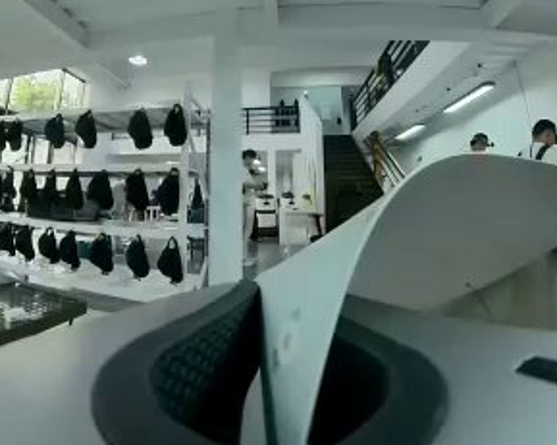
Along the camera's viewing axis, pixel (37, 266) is 5.9 ft out.
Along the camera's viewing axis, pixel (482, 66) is 10.5 ft out.
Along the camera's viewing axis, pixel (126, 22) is 6.7 ft out.
